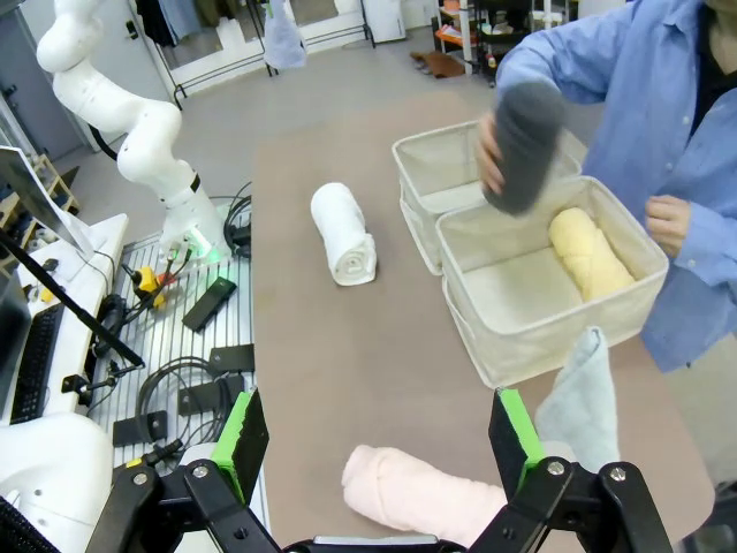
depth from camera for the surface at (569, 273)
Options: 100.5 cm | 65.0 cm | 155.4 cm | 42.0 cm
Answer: 65.0 cm
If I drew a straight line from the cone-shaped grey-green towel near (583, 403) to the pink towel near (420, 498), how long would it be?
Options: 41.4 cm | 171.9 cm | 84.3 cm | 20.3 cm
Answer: 20.3 cm
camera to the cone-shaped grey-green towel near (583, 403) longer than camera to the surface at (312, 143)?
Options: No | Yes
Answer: No
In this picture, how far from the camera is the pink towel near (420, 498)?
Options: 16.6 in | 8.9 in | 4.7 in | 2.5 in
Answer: 16.6 in
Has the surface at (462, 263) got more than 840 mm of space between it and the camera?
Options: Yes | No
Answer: No
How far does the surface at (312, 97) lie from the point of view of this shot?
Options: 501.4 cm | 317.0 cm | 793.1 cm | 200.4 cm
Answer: 317.0 cm
